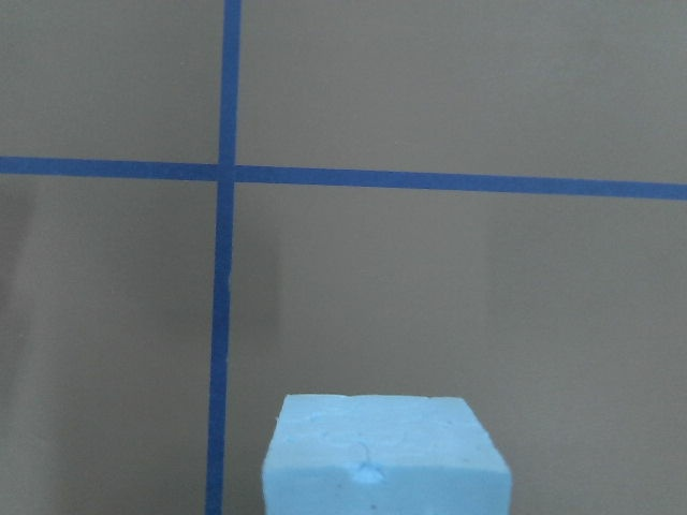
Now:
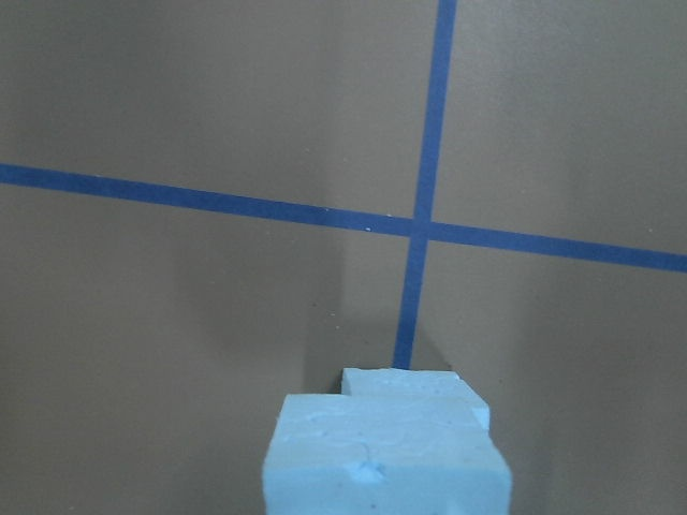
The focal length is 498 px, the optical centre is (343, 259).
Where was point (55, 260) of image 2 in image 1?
[574, 253]
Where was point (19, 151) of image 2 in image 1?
[540, 167]
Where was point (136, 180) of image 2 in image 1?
[631, 182]
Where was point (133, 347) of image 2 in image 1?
[638, 319]
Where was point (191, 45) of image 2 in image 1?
[663, 69]
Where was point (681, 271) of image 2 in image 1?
out of view
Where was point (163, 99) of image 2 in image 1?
[646, 114]
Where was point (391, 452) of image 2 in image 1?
moved
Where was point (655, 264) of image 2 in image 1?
out of view
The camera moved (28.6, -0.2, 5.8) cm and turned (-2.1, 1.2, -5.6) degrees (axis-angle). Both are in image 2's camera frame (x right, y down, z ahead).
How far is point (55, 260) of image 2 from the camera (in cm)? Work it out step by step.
Same point in image 1: (574, 253)
Lens distortion: small
Without the rotation = (574, 253) rotated by (2.1, -1.2, 5.6) degrees = (562, 257)
Parallax in x = 562 − 55 = 507 px
Pixels from centre = 562 − 343 = 219 px
Depth = (focal length × move right − pixels from centre × move ahead) / parallax = (498 × 28.6 − 219 × 5.8) / 507 = (14242.8 − 1270.2) / 507 = 12972.6 / 507 = 25.6 cm
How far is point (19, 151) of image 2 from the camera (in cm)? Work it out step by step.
Same point in image 1: (540, 167)
Lens distortion: small
Without the rotation = (540, 167) rotated by (2.1, -1.2, 5.6) degrees = (538, 168)
Parallax in x = 538 − 19 = 519 px
Pixels from centre = 538 − 343 = 195 px
Depth = (focal length × move right − pixels from centre × move ahead) / parallax = (498 × 28.6 − 195 × 5.8) / 519 = (14242.8 − 1131) / 519 = 13111.8 / 519 = 25.3 cm
